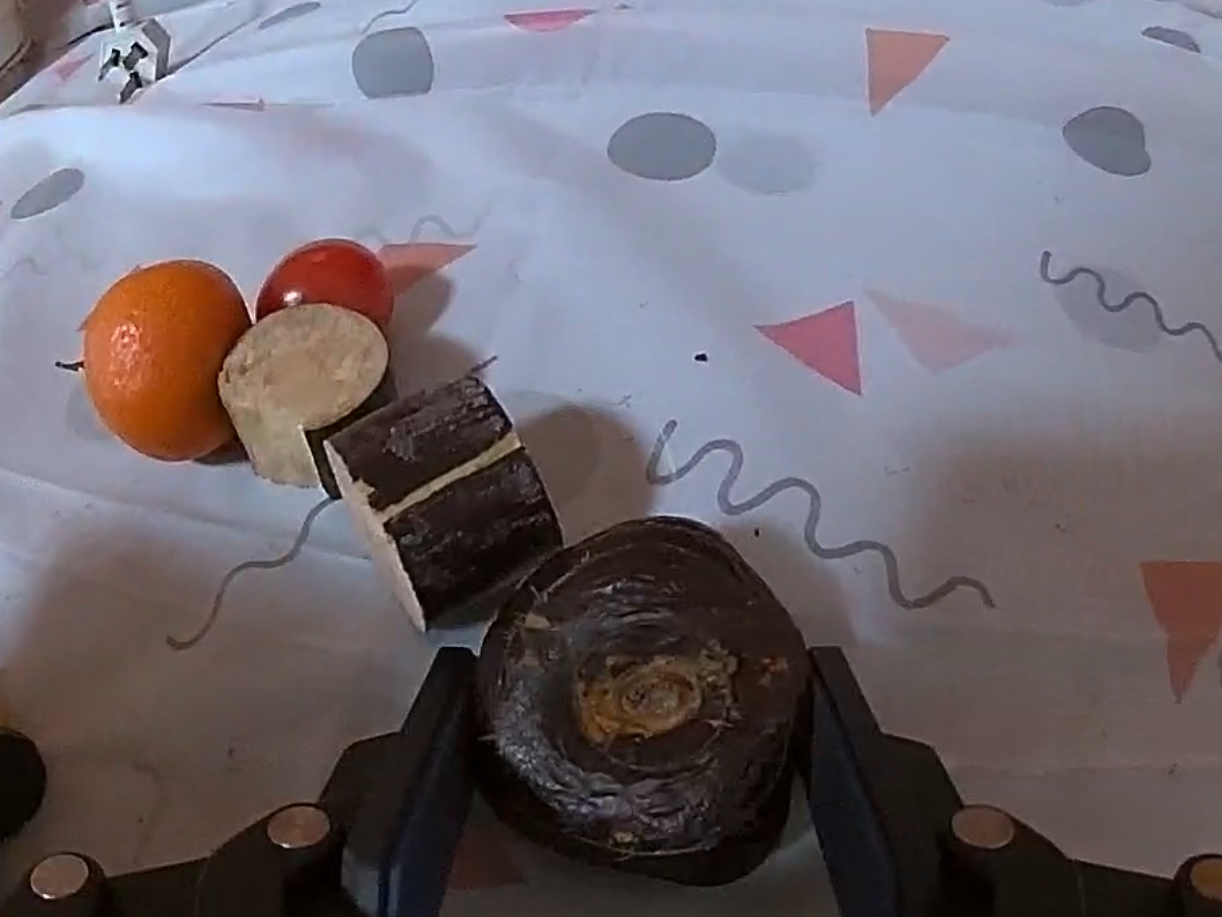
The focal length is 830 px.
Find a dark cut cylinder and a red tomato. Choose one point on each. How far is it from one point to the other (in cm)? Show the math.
Dark cut cylinder: pixel (446, 496), depth ≈ 11.5 cm
Red tomato: pixel (326, 280), depth ≈ 16.4 cm
Offset across the image ≈ 5.7 cm
Depth offset = 16.4 - 11.5 = 4.9 cm
Total distance = √(offset across the image² + depth offset²) = √(5.7² + 4.9²) = 7.5 cm
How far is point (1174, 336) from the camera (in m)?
0.17
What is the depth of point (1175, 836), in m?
0.10
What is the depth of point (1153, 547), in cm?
13.5
